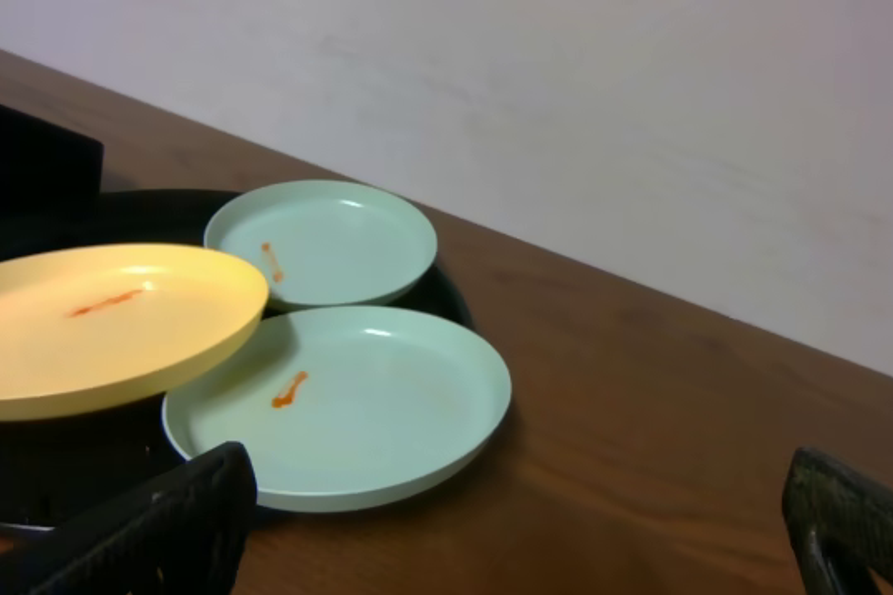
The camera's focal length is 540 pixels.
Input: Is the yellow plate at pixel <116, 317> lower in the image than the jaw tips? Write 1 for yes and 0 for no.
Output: 0
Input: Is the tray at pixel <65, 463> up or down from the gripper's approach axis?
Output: down
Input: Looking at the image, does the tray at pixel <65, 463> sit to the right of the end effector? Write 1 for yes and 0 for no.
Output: 0
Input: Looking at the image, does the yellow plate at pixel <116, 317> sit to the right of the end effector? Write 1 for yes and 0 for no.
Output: 0
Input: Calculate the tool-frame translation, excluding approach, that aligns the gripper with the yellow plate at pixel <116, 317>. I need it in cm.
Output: 24.5 cm left and 7.7 cm down
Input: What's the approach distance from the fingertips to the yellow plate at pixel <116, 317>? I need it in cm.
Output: 22.0 cm
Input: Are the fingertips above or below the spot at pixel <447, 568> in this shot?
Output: above
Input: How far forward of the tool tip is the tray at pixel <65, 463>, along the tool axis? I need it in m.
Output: 0.128 m
